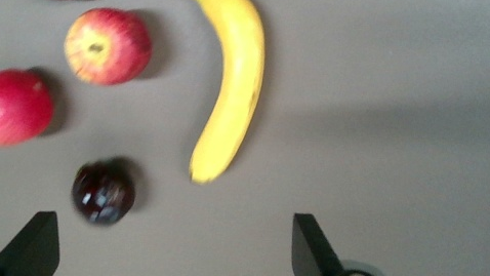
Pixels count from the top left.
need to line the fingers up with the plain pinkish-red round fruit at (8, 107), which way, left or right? left
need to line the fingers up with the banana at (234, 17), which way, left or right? right
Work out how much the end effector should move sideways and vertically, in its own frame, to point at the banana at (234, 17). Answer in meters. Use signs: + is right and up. [0.039, 0.102]
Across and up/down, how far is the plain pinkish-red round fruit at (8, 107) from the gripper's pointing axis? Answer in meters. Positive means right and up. [-0.166, 0.023]
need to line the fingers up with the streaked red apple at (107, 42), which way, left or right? left
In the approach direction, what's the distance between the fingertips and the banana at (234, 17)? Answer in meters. 0.178
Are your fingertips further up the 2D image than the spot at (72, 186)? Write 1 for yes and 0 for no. 0
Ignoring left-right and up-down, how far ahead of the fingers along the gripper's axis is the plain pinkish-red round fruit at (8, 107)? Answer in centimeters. 20.1
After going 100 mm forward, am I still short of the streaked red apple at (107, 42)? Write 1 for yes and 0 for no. 1
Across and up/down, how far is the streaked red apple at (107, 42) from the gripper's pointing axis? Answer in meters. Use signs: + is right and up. [-0.068, 0.081]
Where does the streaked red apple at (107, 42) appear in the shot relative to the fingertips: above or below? above
